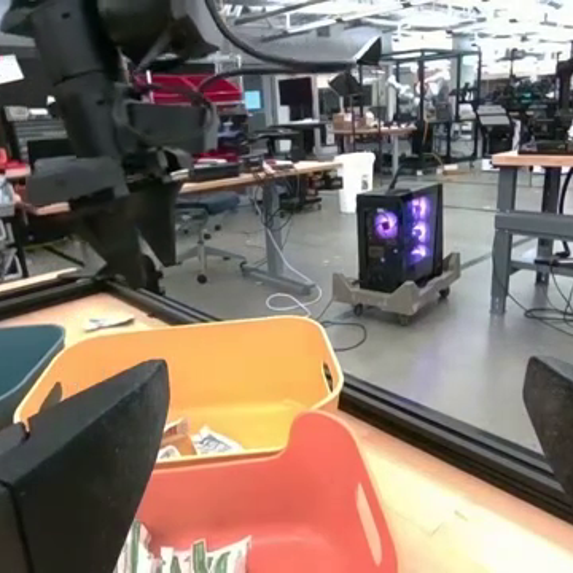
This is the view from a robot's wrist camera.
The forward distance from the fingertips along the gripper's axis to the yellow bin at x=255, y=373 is 295 mm.
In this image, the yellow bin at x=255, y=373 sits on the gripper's left.
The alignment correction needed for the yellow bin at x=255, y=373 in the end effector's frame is 44 mm left and 169 mm down.
